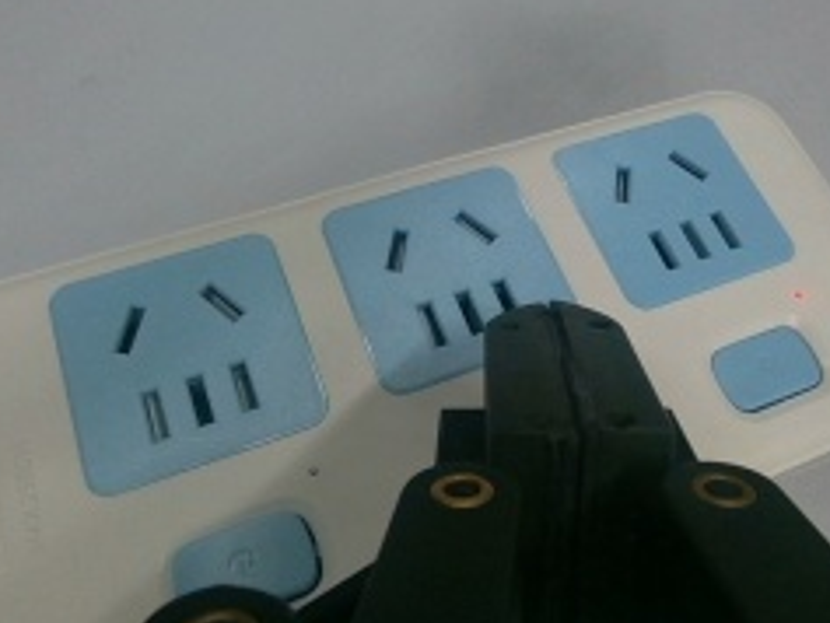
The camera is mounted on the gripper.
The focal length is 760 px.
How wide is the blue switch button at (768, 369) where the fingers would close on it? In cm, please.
approx. 1.1 cm
